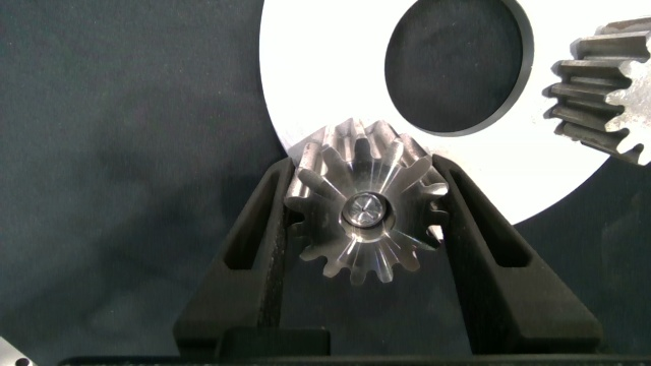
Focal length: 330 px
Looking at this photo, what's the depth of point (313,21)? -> 11.2 cm
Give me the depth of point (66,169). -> 14.1 cm
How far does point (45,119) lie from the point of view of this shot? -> 13.4 cm
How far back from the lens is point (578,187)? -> 13.3 cm
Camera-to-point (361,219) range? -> 10.4 cm
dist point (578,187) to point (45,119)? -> 21.9 cm
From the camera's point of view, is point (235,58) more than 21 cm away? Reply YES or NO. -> NO
